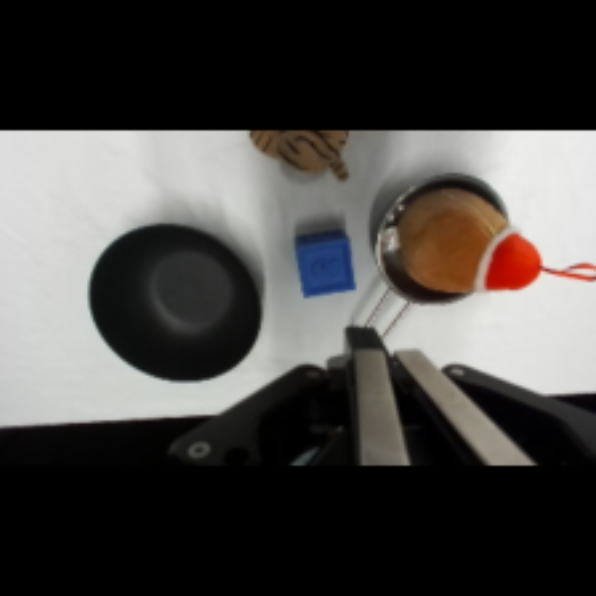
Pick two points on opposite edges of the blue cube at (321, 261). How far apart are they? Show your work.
Actual size ~ 5.2 cm
Endpoints: (299, 265), (349, 258)
Size in pixels = sqrt((349 - 299)**2 + (265 - 258)**2) = 50 px
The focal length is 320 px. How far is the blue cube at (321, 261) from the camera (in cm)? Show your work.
Depth = focal length * actual size / size in pixels = 320 * 5.2 / 50 = 33.3 cm
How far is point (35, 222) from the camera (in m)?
0.359
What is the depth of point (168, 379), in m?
0.364
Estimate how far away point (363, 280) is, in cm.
39.1
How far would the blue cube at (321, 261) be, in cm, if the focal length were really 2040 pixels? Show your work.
Depth = focal length * actual size / size in pixels = 2040 * 5.2 / 50 = 212.2 cm
